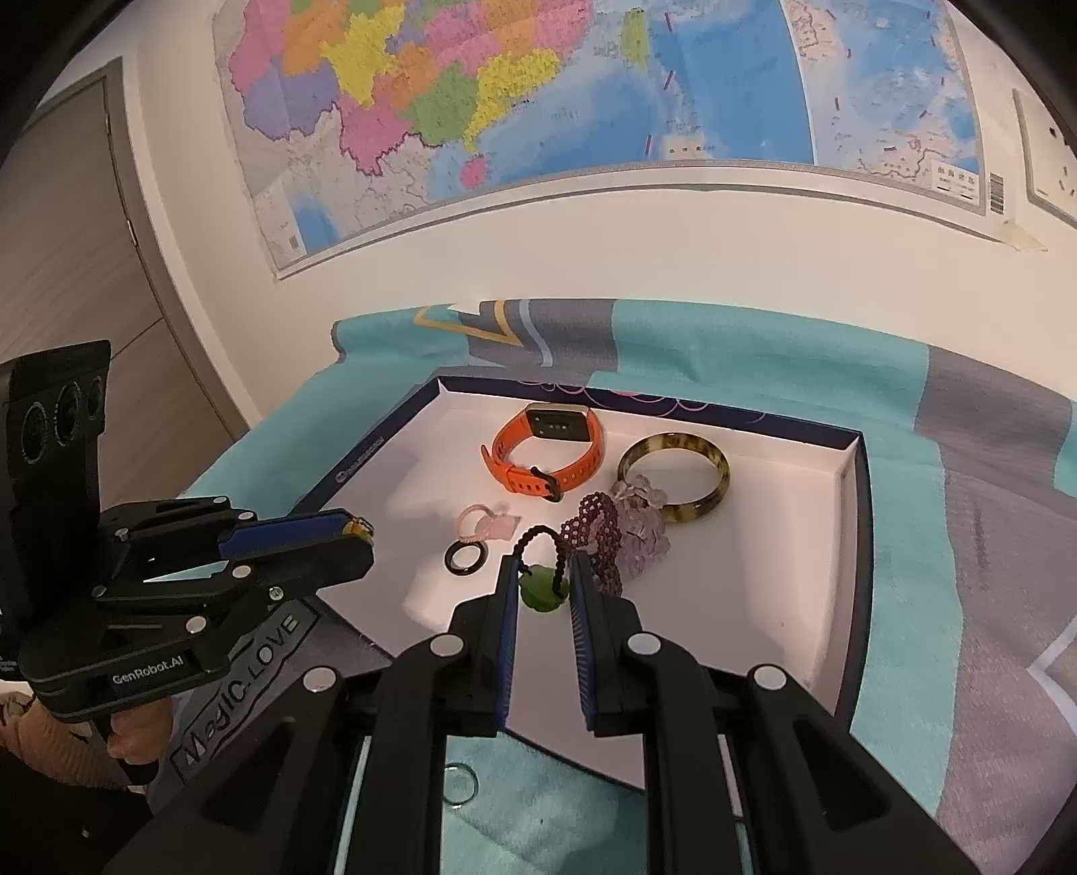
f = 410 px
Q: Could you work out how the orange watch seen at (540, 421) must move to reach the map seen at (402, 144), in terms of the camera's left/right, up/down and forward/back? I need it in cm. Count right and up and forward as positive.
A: [-13.8, +29.3, +4.2]
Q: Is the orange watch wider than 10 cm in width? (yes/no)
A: No.
